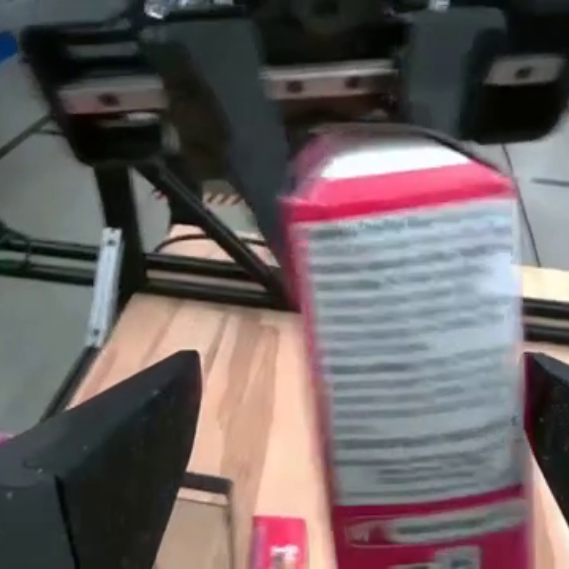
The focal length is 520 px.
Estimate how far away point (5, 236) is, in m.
0.76
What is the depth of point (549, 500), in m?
0.54
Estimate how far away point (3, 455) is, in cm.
6.2
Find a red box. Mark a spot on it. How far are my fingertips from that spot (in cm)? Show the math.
Where the fingertips would meet: pixel (363, 374), depth ≈ 10.9 cm
Red box: pixel (397, 207), depth ≈ 8.3 cm
Forward = object depth - fingertip depth = 8.3 - 10.9 = -2.6 cm
Right of the fingertips ≈ 0.3 cm
Down from the fingertips ≈ -3.1 cm
Distance = √(forward² + right² + down²) = √((-2.6)² + 0.3² + (-3.1)²) = 4.1 cm
